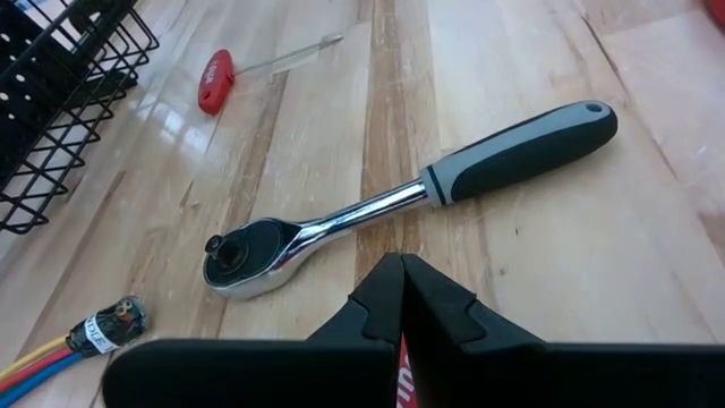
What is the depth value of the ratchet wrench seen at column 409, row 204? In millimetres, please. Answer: 167 mm or so.
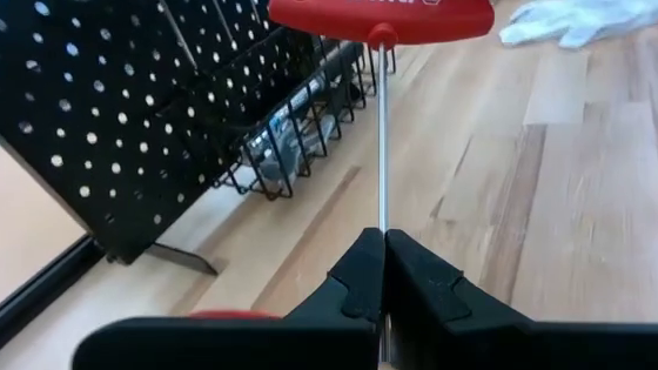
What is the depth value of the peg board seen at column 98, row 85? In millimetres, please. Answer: 266 mm or so.
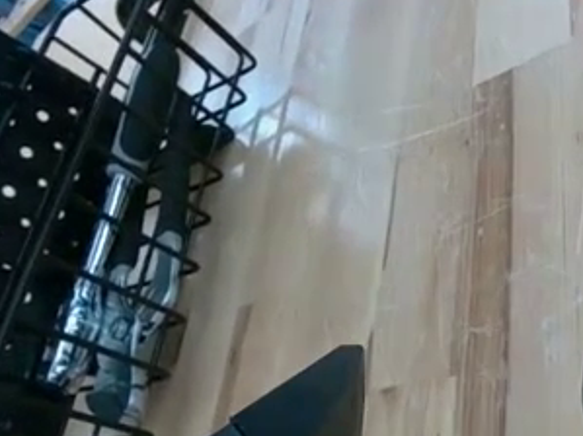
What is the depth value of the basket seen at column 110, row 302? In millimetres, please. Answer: 333 mm or so.
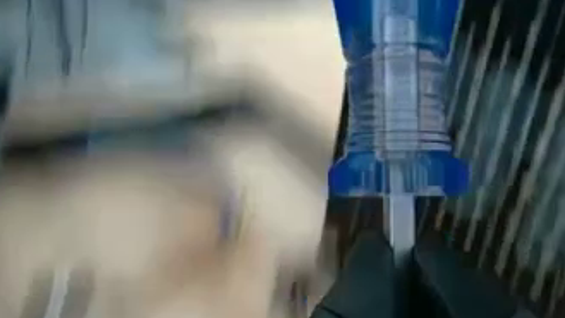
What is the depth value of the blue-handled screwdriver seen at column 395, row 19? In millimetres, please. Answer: 101 mm or so.
